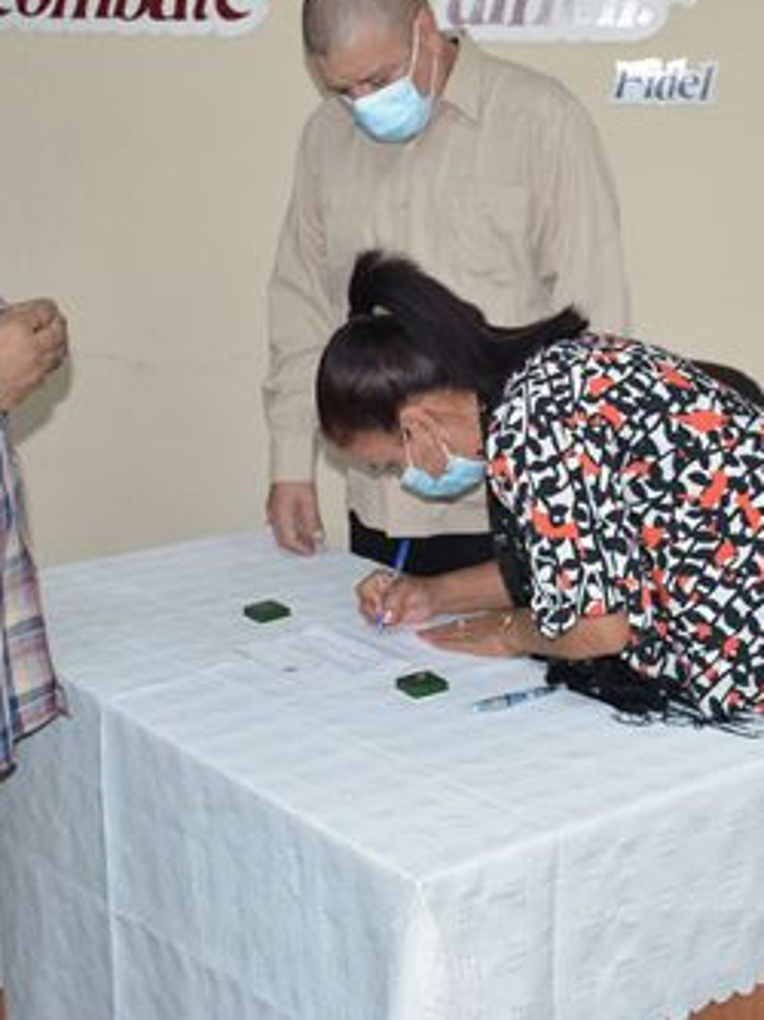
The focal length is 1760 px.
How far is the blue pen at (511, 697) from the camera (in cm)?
205.3
